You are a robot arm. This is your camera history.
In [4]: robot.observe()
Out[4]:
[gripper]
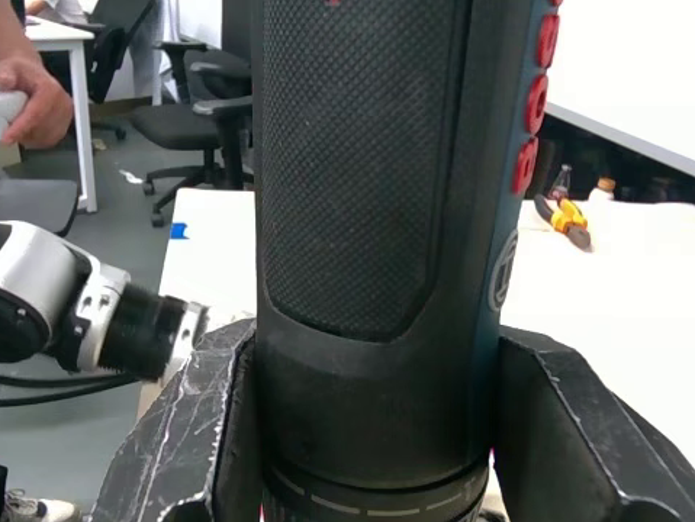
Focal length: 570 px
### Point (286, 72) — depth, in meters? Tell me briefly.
Close to 0.066 meters.

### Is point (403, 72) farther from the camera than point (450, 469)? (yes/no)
no

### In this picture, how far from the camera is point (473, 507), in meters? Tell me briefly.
I'd say 0.088 meters.

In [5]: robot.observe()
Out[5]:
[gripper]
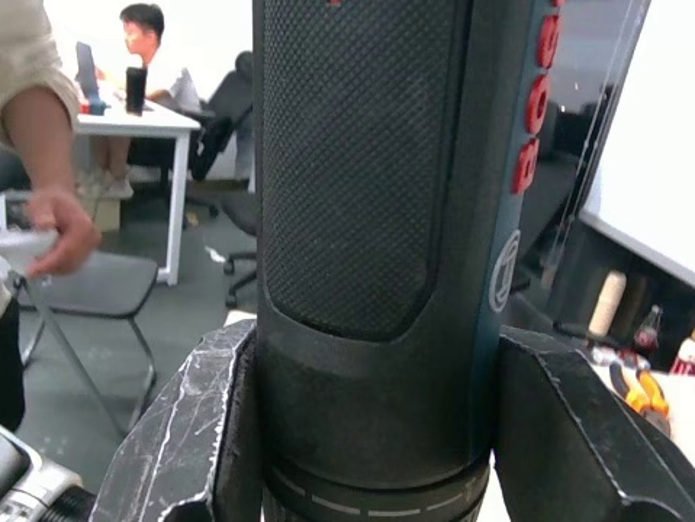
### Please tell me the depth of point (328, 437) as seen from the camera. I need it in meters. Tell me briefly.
It's roughly 0.078 meters from the lens.

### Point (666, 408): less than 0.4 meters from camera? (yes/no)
no

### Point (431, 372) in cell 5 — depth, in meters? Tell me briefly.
0.074 meters, roughly.

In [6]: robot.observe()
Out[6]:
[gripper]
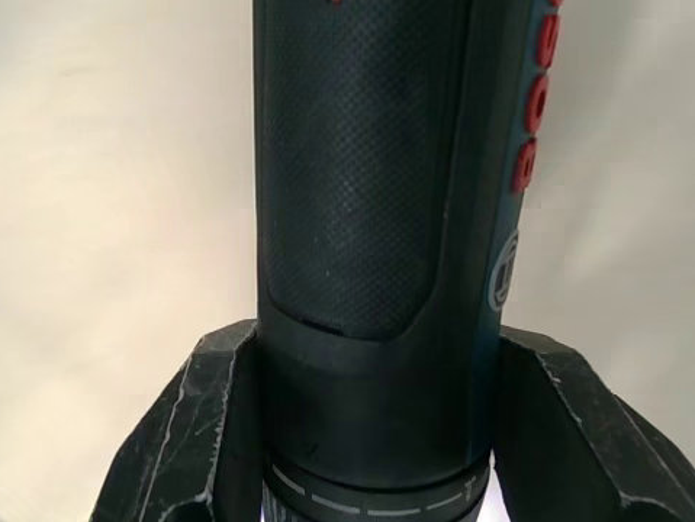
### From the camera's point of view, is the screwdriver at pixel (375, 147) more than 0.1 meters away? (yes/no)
no

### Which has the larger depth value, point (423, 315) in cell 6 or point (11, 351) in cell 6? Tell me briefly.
That would be point (11, 351) in cell 6.

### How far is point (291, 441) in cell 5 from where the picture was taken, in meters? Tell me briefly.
Close to 0.082 meters.

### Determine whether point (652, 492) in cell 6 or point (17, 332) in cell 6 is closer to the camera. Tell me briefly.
Point (652, 492) in cell 6 is nearer.

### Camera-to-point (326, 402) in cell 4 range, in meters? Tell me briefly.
Looks like 0.075 meters.

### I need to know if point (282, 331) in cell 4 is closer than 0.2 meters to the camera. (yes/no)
yes

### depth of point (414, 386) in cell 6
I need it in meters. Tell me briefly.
Estimated at 0.073 meters.

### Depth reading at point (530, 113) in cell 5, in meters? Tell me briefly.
Roughly 0.067 meters.

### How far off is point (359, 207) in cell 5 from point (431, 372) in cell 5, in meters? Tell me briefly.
Looks like 0.024 meters.

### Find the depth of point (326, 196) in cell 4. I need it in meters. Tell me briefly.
Point (326, 196) in cell 4 sits about 0.067 meters away.

